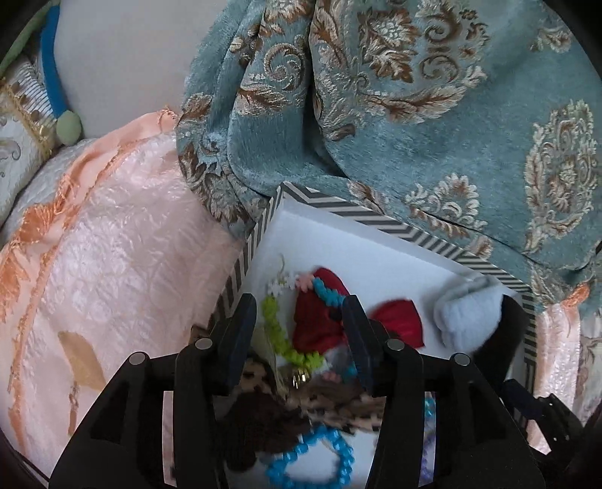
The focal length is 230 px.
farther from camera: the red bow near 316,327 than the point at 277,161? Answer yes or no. no
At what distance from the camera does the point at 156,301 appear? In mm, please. ~155 mm
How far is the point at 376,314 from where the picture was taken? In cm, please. ~16.7 cm
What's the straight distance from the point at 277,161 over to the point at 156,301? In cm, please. ~16.1 cm
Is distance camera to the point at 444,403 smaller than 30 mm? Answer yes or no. no
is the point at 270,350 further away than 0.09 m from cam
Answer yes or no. yes
